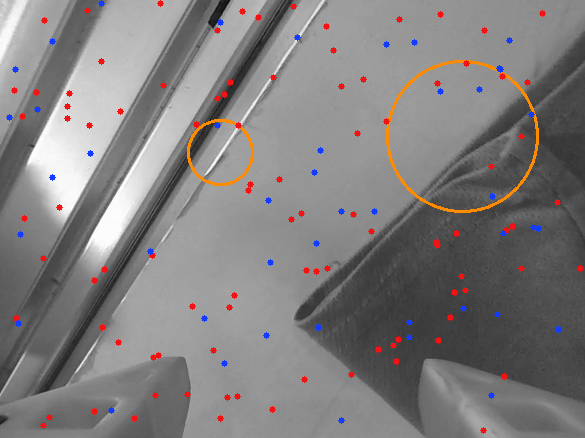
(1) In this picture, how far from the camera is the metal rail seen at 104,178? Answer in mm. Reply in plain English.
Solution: The z-distance from the camera to the metal rail seen at 104,178 is 126 mm.
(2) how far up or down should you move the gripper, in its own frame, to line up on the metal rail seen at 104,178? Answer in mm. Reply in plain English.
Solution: For the arm to point straight at the metal rail seen at 104,178, its up/down shift in the gripper's own frame is 33 mm up.
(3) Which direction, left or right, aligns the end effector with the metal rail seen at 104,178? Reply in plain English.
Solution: Aligning the TCP with the metal rail seen at 104,178 requires a shift to the left.
